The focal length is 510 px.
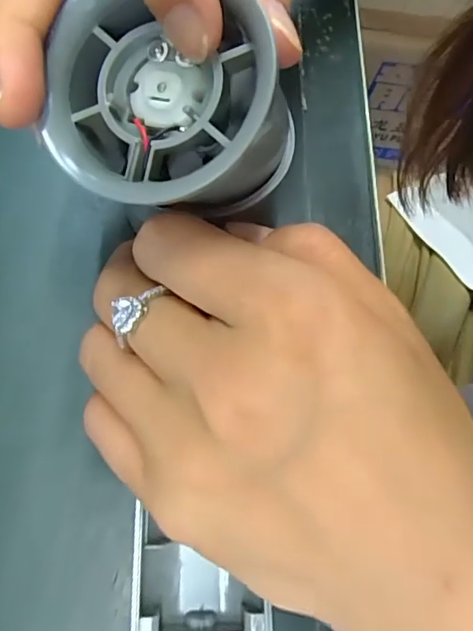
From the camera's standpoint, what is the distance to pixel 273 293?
4.34 inches

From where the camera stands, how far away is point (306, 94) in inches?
8.32

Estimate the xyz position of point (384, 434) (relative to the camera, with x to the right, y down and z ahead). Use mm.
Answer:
(30, 21, 117)

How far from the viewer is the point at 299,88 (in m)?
0.21

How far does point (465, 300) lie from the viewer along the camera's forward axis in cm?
35.6

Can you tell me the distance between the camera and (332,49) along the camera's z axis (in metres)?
0.22

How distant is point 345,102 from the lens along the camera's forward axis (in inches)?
8.37

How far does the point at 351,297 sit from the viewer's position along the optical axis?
12.3 cm

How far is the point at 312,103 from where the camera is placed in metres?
0.21

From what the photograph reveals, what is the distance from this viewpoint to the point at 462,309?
358 mm

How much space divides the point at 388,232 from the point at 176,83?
30.0 cm

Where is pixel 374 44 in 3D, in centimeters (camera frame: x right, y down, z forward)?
(18.6, -36.2, 61.9)

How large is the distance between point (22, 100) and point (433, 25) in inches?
25.98

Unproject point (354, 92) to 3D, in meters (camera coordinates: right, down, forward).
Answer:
(0.054, -0.101, 0.214)

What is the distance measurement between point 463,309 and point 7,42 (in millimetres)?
333

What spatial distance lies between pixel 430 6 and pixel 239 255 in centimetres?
63.3
